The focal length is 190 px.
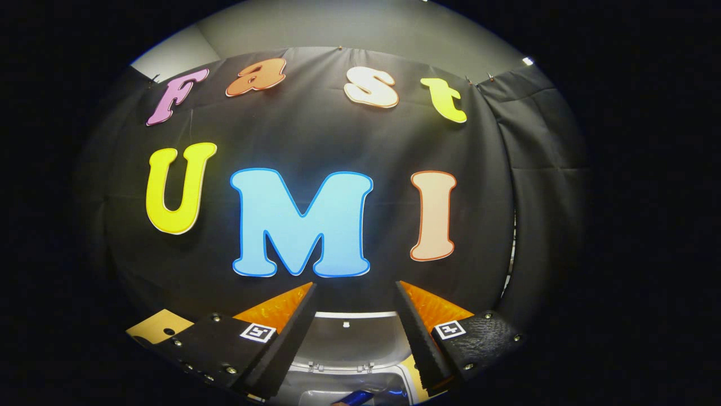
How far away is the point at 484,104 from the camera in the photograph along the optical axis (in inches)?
21.58

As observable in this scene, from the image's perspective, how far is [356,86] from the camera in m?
0.451

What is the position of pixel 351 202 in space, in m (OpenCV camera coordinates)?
(-0.011, -0.014, 0.412)

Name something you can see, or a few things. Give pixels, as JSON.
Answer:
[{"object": "pop can", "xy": [355, 398]}]

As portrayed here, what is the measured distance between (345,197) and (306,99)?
34.5 centimetres

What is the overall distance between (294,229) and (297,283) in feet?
0.504

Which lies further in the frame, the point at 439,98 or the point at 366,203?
the point at 439,98

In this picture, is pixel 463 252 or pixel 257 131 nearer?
pixel 257 131

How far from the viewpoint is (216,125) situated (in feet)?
1.103

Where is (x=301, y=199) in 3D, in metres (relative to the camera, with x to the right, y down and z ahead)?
(-0.122, -0.020, 0.390)

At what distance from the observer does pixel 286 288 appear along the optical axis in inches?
14.79

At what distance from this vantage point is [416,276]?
450 millimetres

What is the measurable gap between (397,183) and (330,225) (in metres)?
0.206

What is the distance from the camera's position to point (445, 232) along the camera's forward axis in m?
0.469

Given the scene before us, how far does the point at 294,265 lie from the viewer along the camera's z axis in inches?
14.88

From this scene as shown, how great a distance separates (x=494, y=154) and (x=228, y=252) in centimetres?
94.1

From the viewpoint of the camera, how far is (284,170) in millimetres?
388
